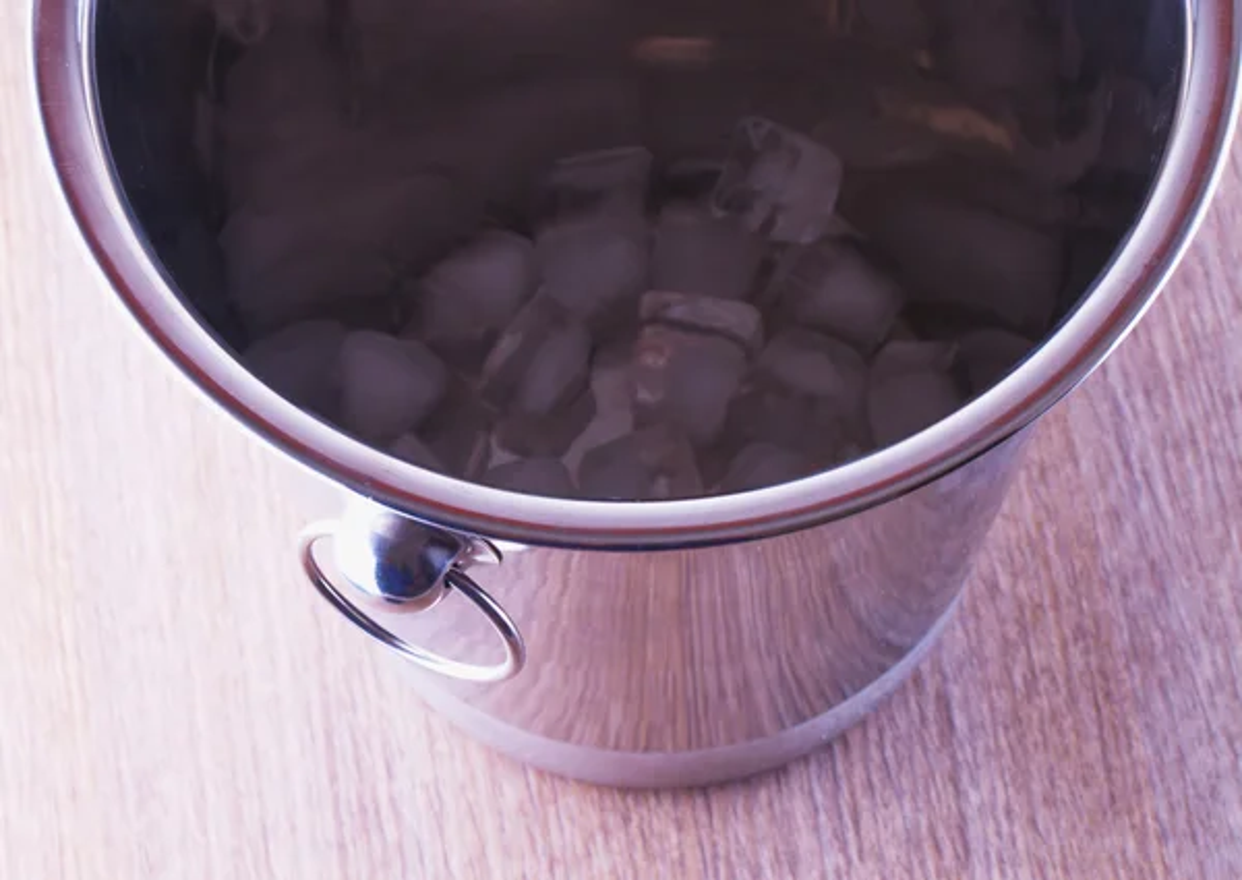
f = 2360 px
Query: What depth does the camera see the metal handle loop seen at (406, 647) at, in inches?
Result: 17.3 inches.
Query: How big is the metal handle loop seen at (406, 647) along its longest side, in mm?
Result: 43 millimeters.
